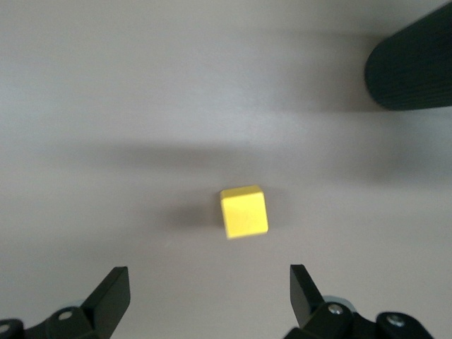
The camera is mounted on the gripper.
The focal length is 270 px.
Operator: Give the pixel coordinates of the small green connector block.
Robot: I can't tell, because I don't see any small green connector block.
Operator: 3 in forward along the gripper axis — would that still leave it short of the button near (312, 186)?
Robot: I don't see a button.
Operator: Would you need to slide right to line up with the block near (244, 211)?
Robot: Yes
